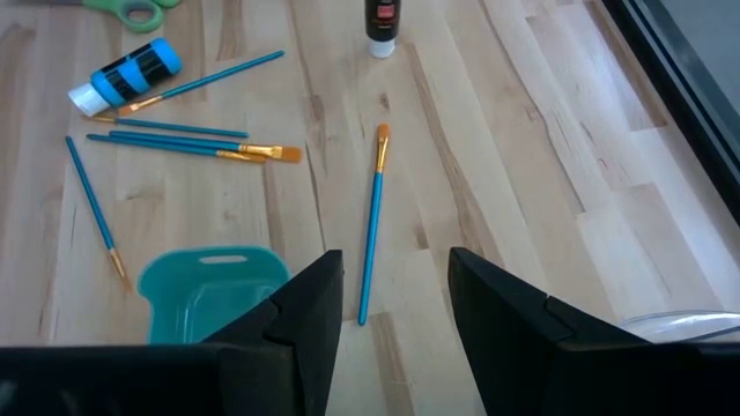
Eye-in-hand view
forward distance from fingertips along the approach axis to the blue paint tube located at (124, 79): 11 inches
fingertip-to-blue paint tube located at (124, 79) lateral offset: left: 9 inches
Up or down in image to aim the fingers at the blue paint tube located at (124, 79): up
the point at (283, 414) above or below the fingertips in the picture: below
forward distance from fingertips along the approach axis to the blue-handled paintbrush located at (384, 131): 10 inches
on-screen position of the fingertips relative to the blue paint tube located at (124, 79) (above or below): below
